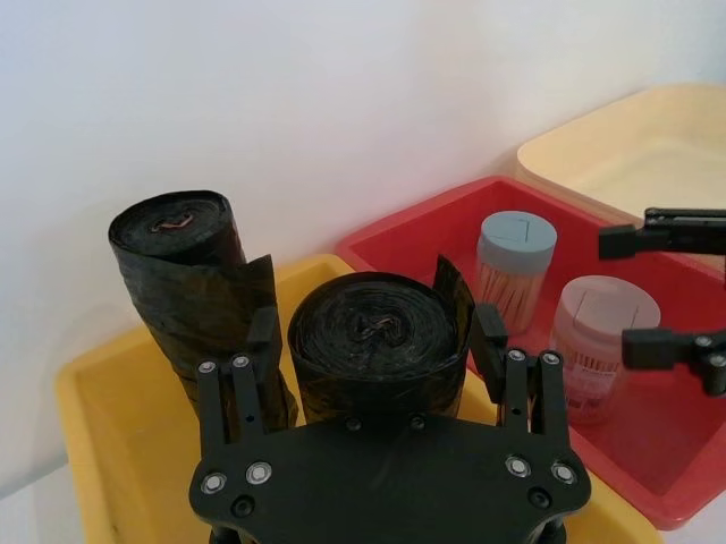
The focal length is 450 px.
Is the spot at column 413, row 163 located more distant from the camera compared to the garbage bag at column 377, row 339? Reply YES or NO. YES
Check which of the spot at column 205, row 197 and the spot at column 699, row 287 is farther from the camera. The spot at column 699, row 287
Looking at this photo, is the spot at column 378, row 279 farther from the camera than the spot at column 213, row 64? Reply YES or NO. NO
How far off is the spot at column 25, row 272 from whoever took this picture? About 21.0 cm
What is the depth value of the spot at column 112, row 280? About 23.9 cm
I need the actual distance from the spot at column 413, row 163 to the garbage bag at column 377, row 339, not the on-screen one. About 24.5 cm
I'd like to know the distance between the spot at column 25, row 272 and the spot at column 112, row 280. About 3.9 cm
